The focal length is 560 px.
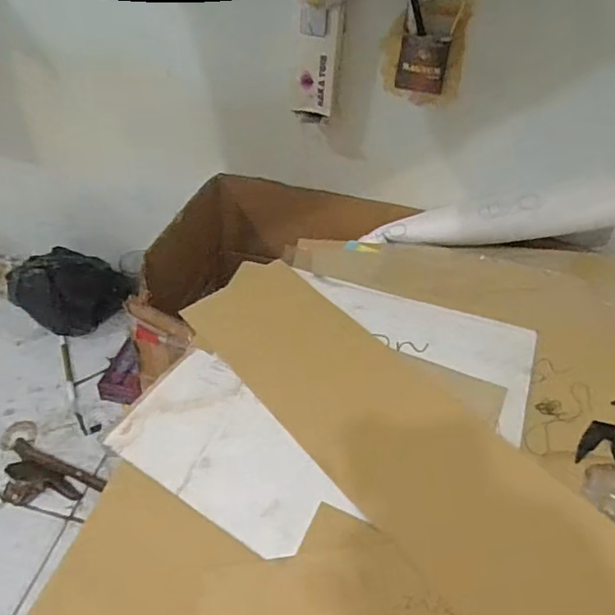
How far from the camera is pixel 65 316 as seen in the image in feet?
3.10

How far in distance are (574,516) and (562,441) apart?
82 millimetres

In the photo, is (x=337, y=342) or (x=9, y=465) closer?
(x=337, y=342)

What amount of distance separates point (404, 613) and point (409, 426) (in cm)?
16.2

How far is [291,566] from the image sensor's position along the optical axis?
450 mm

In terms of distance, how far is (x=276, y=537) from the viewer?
18.32 inches

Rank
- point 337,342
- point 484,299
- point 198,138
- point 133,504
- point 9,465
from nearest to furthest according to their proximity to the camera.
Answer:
point 133,504, point 337,342, point 484,299, point 9,465, point 198,138

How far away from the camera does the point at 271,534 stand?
1.531 ft

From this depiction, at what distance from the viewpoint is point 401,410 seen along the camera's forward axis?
1.777ft

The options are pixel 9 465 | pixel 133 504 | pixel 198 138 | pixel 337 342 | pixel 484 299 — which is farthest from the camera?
pixel 198 138

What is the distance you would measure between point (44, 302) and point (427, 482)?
27.54 inches

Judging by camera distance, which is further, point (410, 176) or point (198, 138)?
point (198, 138)

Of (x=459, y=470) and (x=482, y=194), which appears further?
(x=482, y=194)

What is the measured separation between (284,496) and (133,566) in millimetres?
131

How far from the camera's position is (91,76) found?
940 mm

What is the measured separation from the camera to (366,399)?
0.55 metres

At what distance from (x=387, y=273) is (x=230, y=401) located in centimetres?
25.9

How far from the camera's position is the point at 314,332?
0.60 meters

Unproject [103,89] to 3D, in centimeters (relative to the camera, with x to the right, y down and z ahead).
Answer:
(-34.3, -36.7, 95.1)

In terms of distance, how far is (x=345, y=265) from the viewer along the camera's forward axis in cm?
70.6

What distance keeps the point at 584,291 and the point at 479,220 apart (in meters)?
0.16

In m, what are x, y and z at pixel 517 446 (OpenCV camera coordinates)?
(0.190, 0.125, 0.508)

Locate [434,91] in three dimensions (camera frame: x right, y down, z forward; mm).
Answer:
(152, -258, 673)
